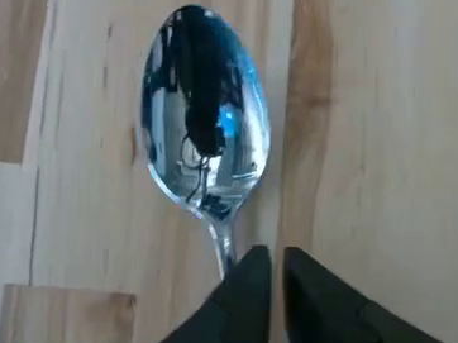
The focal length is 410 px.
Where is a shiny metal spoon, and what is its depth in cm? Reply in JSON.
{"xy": [204, 105], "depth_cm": 12.0}
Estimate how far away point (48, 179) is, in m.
0.150
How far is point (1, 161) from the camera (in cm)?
14.9
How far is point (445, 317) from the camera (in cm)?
14.8
